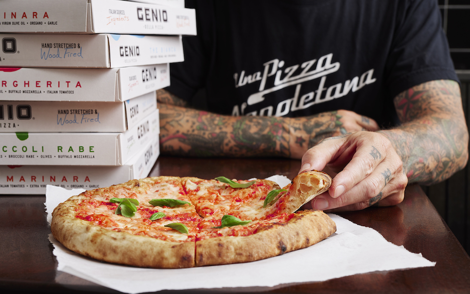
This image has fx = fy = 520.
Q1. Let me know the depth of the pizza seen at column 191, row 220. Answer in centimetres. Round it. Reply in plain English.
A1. It's about 56 cm away.

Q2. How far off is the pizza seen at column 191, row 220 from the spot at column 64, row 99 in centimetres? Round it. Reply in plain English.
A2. Best guess: 21 cm.

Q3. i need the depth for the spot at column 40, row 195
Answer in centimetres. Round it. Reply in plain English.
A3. Somewhere near 67 cm.

